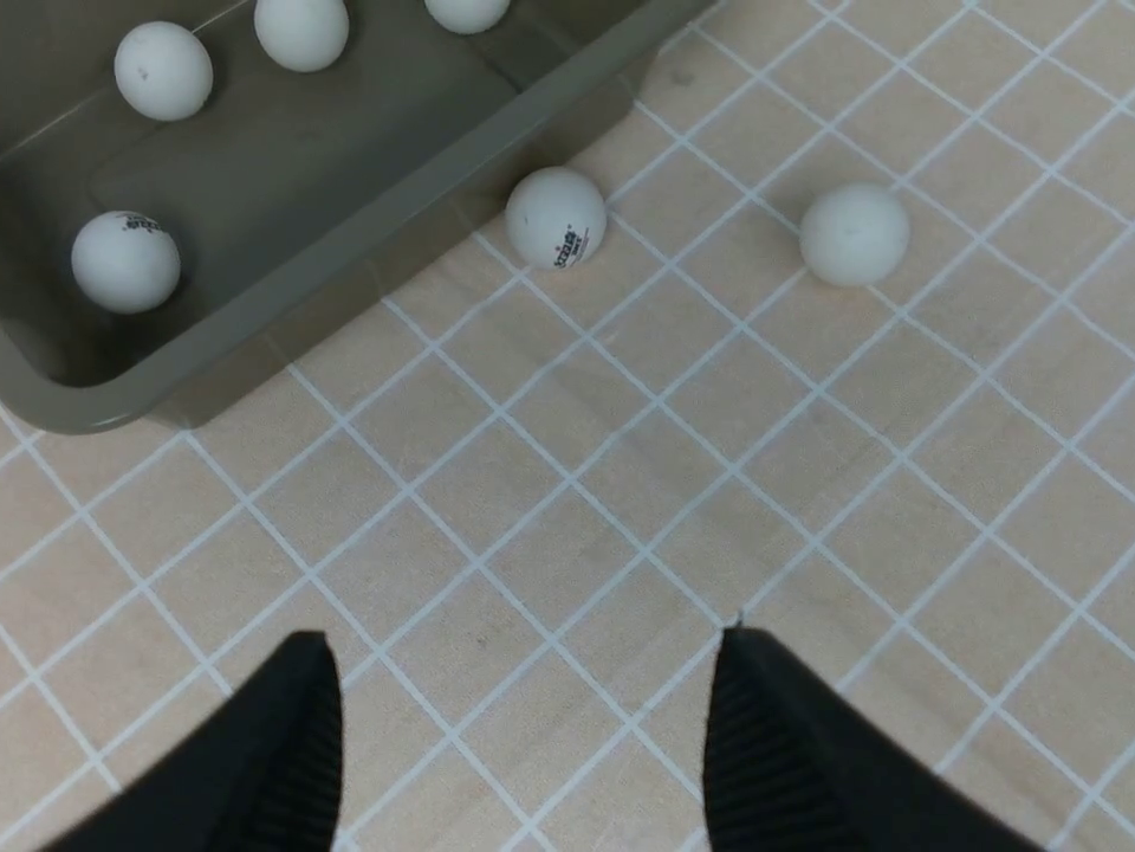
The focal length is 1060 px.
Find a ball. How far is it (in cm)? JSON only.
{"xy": [854, 228], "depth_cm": 40.0}
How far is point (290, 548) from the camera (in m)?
0.399
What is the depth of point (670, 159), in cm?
46.0
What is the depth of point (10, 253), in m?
0.434
